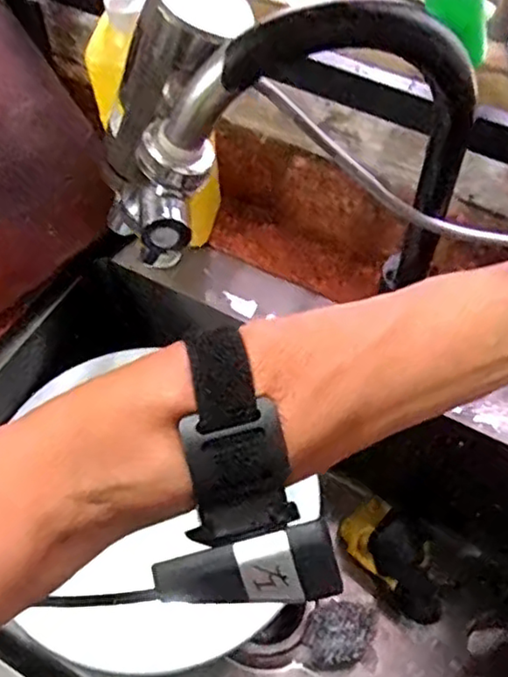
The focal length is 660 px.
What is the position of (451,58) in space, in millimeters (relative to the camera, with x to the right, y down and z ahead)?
(104, -148, 377)

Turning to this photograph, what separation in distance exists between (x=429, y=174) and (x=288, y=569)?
29.4 centimetres

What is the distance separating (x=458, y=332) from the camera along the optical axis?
0.815 feet

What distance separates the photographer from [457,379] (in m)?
0.25

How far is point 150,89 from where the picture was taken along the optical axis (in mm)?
400

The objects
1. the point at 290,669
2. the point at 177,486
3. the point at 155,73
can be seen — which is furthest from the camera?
the point at 290,669

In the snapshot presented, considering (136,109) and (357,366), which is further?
(136,109)

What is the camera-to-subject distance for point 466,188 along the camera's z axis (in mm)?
609

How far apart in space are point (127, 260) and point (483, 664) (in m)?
0.54

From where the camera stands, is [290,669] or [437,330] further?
[290,669]

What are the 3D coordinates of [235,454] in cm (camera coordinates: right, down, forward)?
(-0.7, 4.1, 23.4)

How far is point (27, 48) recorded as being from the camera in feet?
2.27

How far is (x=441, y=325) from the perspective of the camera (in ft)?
0.82

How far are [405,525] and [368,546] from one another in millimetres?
44

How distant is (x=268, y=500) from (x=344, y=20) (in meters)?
0.24

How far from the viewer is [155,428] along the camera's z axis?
22.6 centimetres

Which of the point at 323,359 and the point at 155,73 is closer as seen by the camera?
the point at 323,359

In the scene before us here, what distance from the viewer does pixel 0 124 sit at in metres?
0.67

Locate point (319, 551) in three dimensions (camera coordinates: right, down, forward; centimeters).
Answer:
(2.5, 8.0, 24.6)

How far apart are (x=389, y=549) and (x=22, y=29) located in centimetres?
64.2

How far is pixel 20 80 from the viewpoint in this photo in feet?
2.28

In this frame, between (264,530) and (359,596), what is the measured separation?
46.4 centimetres

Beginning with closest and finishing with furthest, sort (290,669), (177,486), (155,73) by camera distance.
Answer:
(177,486) < (155,73) < (290,669)
